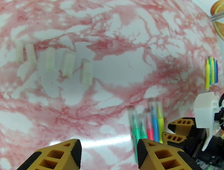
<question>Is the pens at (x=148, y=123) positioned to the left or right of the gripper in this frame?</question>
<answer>Right</answer>
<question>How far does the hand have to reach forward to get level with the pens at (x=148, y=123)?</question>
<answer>Around 4.1 in</answer>
